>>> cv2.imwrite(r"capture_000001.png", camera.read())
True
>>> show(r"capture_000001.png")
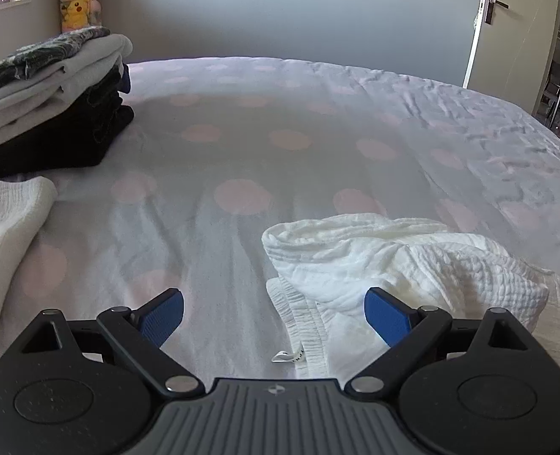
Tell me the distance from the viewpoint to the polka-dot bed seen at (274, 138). 500 mm
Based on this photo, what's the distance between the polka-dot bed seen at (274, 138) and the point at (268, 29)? 1416 mm
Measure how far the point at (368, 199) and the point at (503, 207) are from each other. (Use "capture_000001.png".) 249 mm
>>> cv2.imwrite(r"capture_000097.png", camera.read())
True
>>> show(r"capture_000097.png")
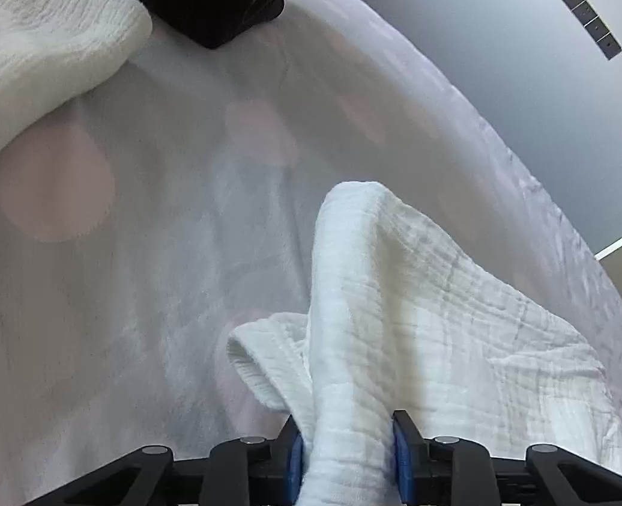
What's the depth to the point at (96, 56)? 196 mm
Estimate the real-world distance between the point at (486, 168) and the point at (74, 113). 651 mm
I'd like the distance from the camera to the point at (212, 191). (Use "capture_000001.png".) 383 mm
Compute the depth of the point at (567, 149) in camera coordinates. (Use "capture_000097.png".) 1667 mm
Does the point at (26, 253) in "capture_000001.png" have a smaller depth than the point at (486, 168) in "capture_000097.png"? yes
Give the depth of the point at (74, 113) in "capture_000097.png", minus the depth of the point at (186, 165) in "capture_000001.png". -209 mm
